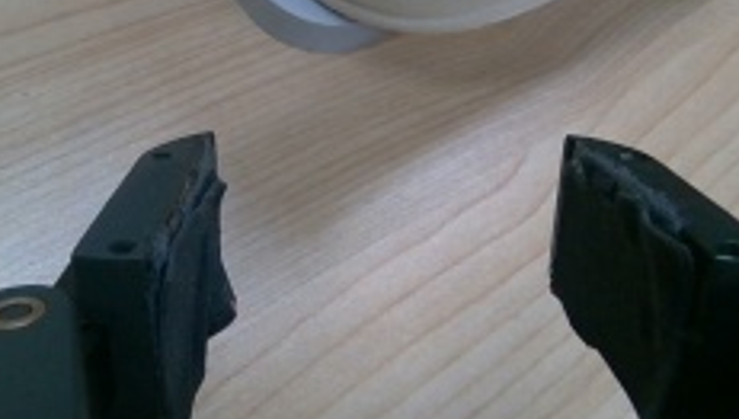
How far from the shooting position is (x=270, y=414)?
141mm

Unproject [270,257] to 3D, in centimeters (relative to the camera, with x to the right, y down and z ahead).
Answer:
(-2.2, 1.0, 15.2)

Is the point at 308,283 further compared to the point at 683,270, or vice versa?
the point at 308,283

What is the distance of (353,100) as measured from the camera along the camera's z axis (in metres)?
0.17

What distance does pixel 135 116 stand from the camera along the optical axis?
6.01 inches

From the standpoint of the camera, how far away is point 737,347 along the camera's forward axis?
7.7 cm

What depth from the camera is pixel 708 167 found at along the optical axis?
0.653 feet

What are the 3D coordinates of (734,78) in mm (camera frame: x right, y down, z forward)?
(109, -40, 214)

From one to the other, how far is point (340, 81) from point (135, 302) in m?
0.11

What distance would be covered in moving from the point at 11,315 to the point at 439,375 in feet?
0.34

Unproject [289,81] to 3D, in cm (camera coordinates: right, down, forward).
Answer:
(-2.0, -3.1, 16.8)

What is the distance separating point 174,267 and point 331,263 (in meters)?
0.08

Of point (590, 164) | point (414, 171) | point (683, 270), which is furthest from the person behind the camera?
point (414, 171)

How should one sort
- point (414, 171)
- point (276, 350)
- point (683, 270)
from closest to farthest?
point (683, 270)
point (276, 350)
point (414, 171)

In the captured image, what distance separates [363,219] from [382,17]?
4.6cm

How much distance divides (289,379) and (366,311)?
0.02 metres

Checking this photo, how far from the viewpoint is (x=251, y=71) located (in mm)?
165

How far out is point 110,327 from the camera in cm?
7.2

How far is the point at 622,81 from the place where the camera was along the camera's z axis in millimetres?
200

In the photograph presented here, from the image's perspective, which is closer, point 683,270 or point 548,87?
point 683,270

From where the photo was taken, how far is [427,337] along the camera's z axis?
0.16m

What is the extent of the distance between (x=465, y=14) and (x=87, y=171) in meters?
0.09

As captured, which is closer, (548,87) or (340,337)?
(340,337)
